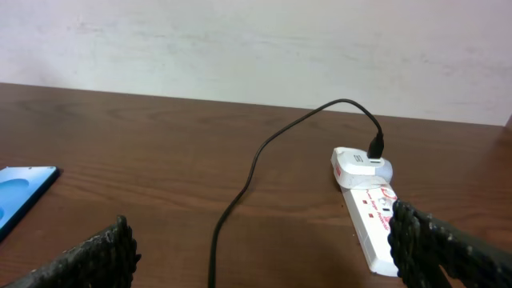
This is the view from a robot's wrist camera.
1. Side offset from my fingertips to the small black plug at 376,148?
From here, 15.7 centimeters right.
2. Please estimate how far the small black plug at 376,148 lies ahead of the gripper tips along its pointing axis.
Something like 23.1 centimeters.
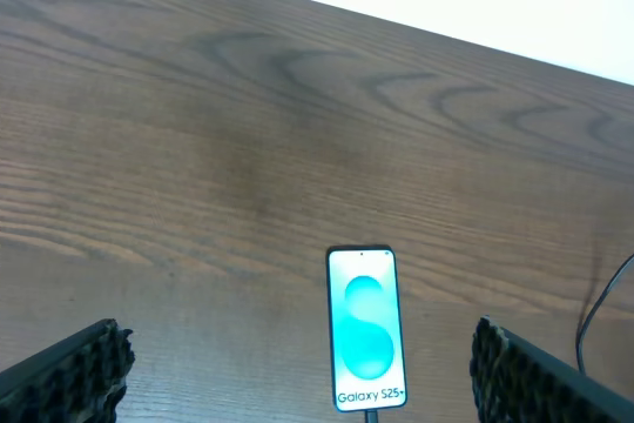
3. Side offset from my fingertips to the phone at 368,368?
From here, 6.3 centimeters right.
4. Please estimate how far the phone at 368,368 lies ahead of the gripper tips along its pointing axis.
Something like 20.1 centimeters.
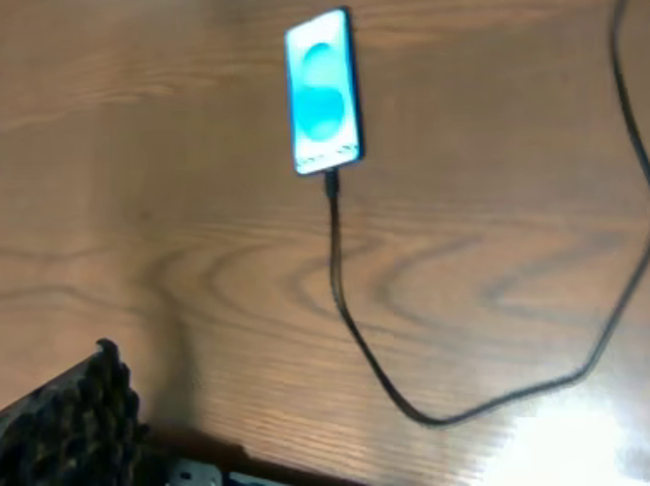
5. Side offset from my fingertips to the phone at 327,133?
From here, 6.1 centimeters left.
6. Please estimate how far the phone at 327,133 lies ahead of the gripper tips along its pointing axis.
Something like 42.4 centimeters.
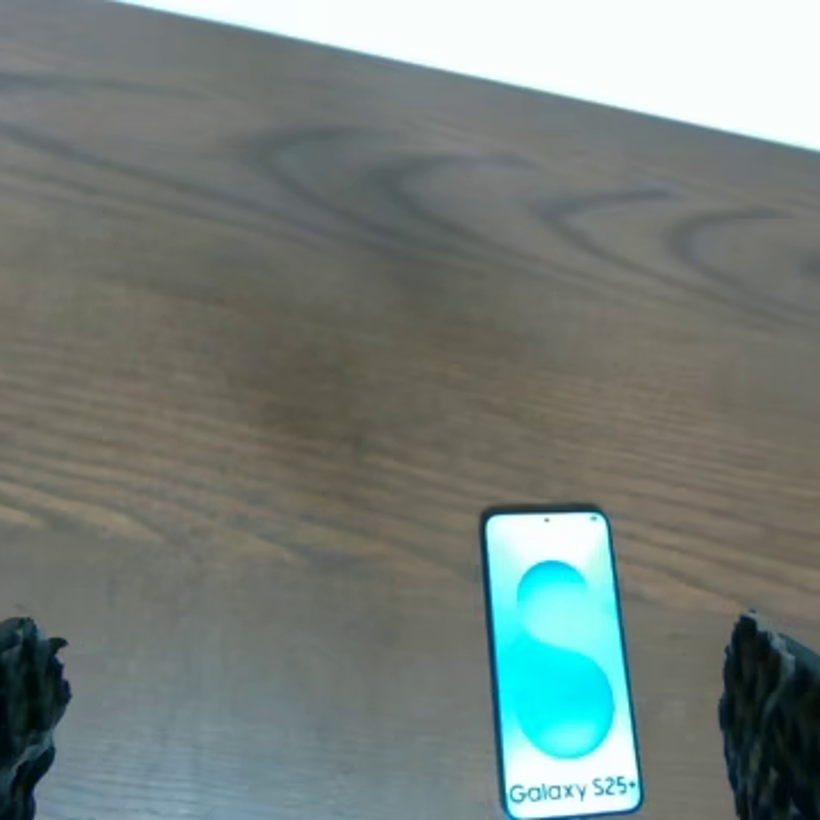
7. Side offset from my fingertips to the phone at 554,600?
From here, 8.5 centimeters right.
8. Please estimate how far the phone at 554,600 lies ahead of the gripper tips along its pointing axis.
Something like 24.9 centimeters.
